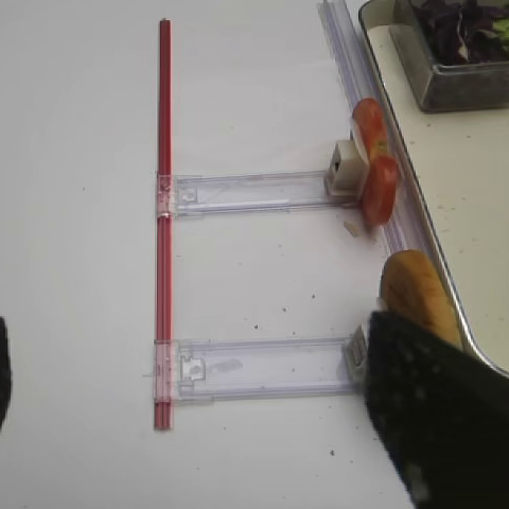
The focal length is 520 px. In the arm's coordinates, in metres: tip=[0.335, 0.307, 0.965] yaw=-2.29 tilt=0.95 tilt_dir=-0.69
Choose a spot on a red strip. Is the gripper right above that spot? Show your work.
Red strip: at (163, 294)
Spot straight below the gripper: (197, 482)
Error right in the picture ≈ -0.022 m
Error up in the picture ≈ 0.119 m
Picture right, in the arm's axes = (cos(yaw), sin(yaw)) = (cos(-2.29), sin(-2.29)) = (-0.659, -0.752)
Picture up, in the arm's axes = (-sin(yaw), cos(yaw)) = (0.752, -0.659)
Move = error right * picture right + error up * picture up = -0.022 * (-0.659, -0.752) + 0.119 * (0.752, -0.659) = (0.104, -0.062) m
New position = tip + move = (0.335, 0.307) + (0.104, -0.062) = (0.439, 0.245) m
Length of the move = sqrt(0.104^2 + (-0.062)^2) = 0.121 m
Lined up (within 0.02 m)? 0.121 >= 0.02, so no
